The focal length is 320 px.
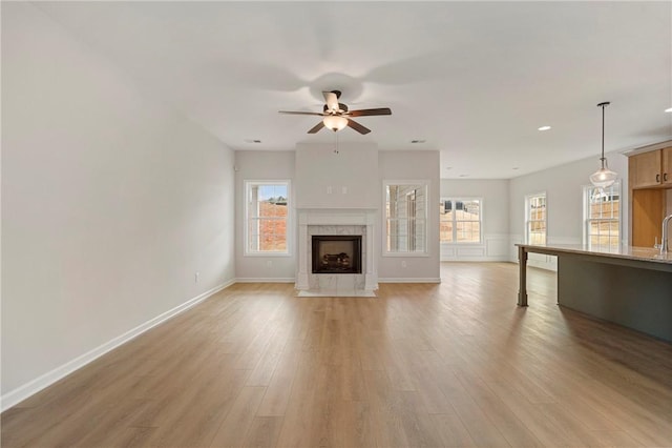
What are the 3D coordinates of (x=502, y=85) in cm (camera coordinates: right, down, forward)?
(179, -149, 340)

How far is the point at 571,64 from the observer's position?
2953 millimetres

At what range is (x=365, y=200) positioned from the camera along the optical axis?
593 cm

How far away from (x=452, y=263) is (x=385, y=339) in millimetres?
7290

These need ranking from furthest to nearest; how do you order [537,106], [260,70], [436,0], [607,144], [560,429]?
[607,144], [537,106], [260,70], [436,0], [560,429]

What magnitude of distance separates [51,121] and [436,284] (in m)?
6.01

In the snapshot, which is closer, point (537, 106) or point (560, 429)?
point (560, 429)

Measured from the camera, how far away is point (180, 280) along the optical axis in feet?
13.8

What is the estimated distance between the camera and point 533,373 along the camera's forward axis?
2.45 metres

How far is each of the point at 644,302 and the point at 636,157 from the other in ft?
10.7

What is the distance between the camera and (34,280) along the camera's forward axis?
219 centimetres

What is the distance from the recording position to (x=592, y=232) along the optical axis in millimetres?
7242

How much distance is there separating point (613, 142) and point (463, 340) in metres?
5.34

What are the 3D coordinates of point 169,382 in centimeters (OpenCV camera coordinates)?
(-123, 117, 233)

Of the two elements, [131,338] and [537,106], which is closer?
[131,338]

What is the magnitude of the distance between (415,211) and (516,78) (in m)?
3.64

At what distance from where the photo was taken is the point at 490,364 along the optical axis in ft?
8.59

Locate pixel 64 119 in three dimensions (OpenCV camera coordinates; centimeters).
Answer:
(-208, -80, 243)

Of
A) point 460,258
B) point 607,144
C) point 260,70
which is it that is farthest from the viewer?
point 460,258

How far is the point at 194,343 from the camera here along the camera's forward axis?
10.2 feet

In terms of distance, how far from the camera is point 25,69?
2129mm

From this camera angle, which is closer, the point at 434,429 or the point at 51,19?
the point at 434,429

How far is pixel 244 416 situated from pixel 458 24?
10.1ft
